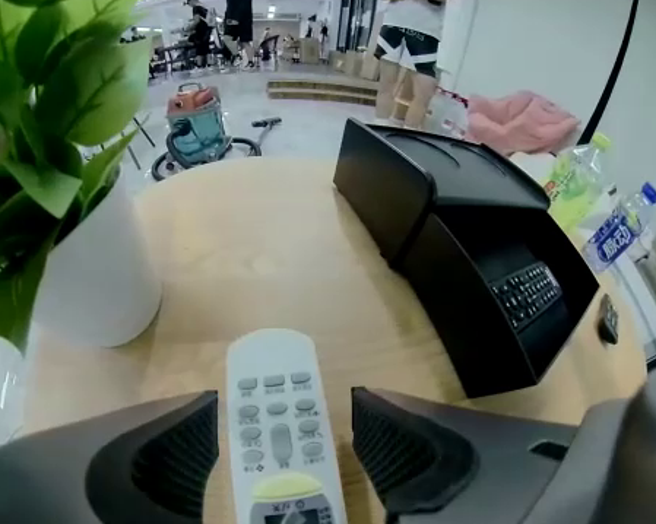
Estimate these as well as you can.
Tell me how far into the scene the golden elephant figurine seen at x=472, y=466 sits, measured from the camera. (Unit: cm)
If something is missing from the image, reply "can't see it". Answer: can't see it
Is there a plant pot in view? Answer: Yep.
